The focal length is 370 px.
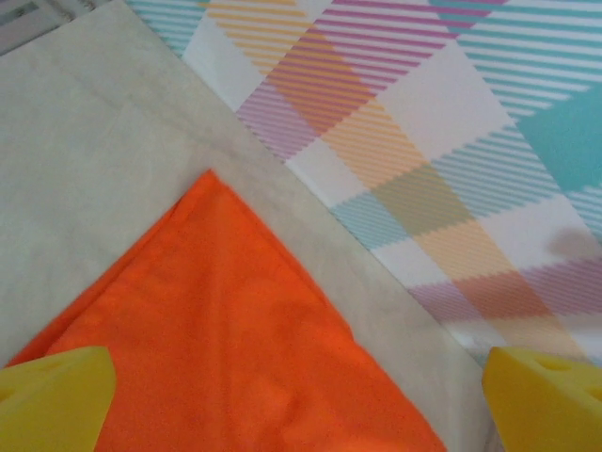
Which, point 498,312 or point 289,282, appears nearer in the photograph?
point 289,282

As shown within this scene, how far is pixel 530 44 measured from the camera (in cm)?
26.5

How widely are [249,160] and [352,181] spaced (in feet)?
0.420

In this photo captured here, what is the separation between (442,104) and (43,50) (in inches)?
14.98

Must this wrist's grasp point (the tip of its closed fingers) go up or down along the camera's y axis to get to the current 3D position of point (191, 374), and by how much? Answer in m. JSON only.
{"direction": "down", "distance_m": 0.101}

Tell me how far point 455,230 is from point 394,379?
0.731 feet

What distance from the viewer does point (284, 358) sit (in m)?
0.396

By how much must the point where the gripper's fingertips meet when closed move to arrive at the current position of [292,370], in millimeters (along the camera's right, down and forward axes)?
(-5, 118, 303)

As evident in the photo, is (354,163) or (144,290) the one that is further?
(354,163)

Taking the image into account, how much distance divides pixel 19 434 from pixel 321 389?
0.378 metres

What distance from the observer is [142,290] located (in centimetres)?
34.4

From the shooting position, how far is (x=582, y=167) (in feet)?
1.015

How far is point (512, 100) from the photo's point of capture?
11.75 inches

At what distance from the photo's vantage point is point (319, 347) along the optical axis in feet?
1.375

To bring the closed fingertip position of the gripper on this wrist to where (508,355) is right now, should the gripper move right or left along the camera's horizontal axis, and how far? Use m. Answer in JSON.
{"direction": "right", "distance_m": 0.048}

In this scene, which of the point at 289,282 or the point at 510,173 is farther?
the point at 289,282

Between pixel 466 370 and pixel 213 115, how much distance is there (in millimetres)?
540

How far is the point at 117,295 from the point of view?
332mm

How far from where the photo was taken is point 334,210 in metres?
0.504

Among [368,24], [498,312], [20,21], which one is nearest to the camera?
[368,24]

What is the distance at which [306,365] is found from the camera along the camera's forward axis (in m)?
0.405

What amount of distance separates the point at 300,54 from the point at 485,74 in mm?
169

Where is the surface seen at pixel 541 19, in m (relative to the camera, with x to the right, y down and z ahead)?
(0.170, -0.144, 0.253)

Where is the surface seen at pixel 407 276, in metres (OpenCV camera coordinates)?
(0.162, 0.071, 0.532)

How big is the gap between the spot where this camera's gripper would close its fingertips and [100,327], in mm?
284

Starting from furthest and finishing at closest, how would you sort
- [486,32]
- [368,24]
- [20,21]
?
1. [20,21]
2. [368,24]
3. [486,32]

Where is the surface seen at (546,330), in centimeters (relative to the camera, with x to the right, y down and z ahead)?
(32.4, 13.3, 47.3)
